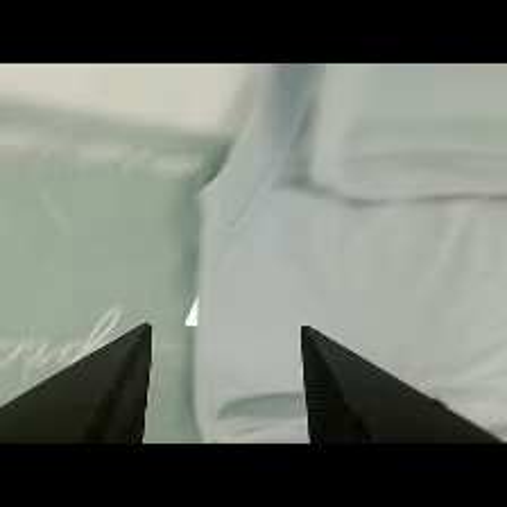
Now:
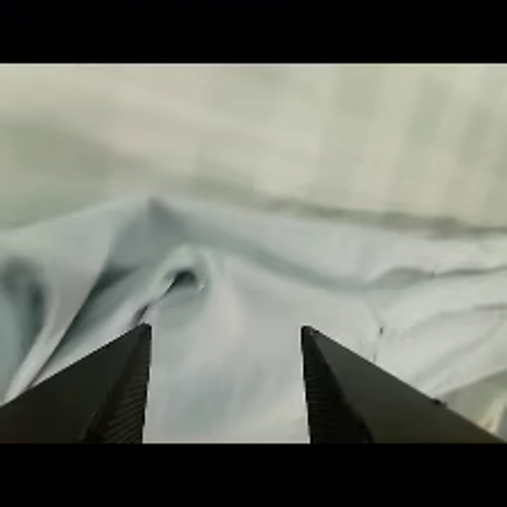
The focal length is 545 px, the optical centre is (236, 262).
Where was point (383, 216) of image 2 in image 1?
out of view
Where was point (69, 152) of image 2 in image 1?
out of view
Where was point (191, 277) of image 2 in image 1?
out of view
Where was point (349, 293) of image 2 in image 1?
out of view
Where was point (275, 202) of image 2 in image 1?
out of view
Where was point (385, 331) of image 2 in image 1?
out of view
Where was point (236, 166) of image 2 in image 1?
out of view
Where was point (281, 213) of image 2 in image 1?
out of view
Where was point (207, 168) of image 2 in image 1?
out of view
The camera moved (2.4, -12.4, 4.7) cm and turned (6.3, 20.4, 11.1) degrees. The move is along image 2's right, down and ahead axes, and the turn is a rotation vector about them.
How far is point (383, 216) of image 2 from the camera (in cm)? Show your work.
Match in image 1: out of view, so can't triangulate
Depth ~ 35.0 cm
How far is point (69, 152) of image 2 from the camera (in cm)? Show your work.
Match in image 1: out of view, so can't triangulate
Depth ~ 19.1 cm
